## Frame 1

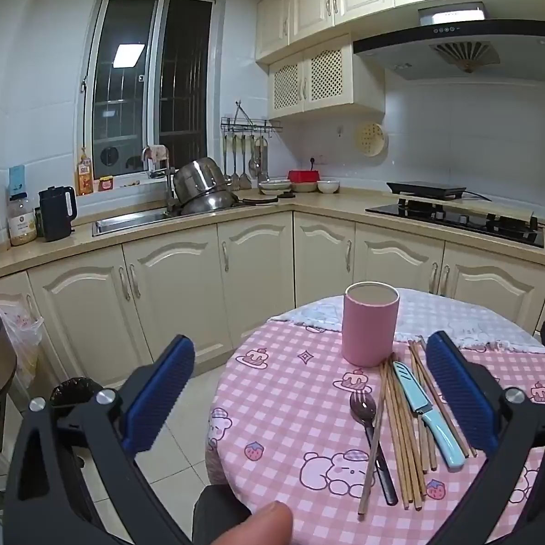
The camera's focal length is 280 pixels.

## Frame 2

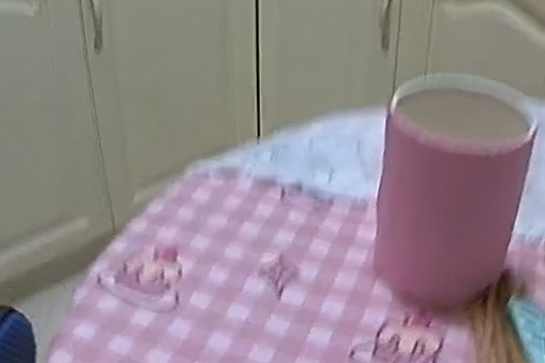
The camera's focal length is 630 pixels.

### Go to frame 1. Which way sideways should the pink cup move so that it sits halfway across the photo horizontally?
left

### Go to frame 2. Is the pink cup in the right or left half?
right

